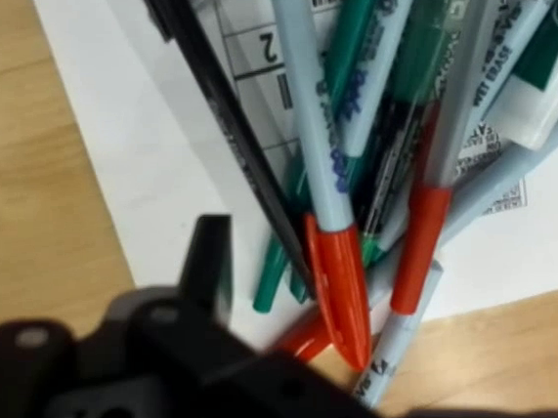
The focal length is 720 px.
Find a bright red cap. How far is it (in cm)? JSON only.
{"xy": [331, 246], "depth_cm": 20.5}
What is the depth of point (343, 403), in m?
0.09
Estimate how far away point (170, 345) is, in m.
0.10
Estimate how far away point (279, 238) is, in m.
0.21
